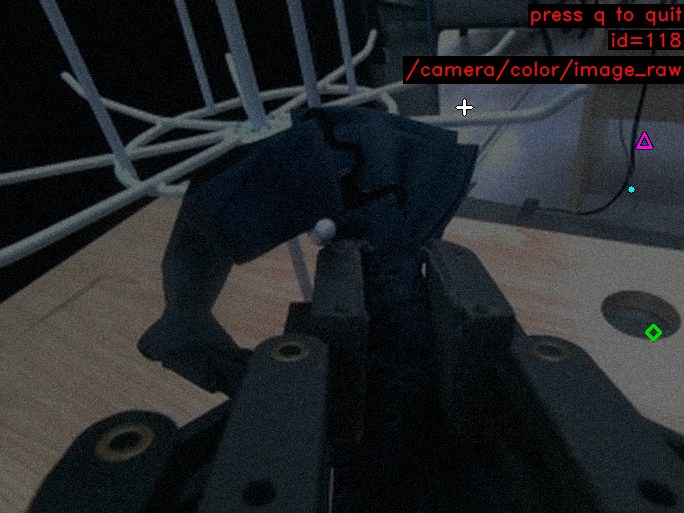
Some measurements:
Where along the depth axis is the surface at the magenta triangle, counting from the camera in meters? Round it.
approximately 1.8 metres
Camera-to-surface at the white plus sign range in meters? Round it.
approximately 2.4 metres
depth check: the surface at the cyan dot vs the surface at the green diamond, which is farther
the surface at the cyan dot
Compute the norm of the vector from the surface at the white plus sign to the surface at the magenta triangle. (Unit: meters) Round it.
approximately 0.9 metres
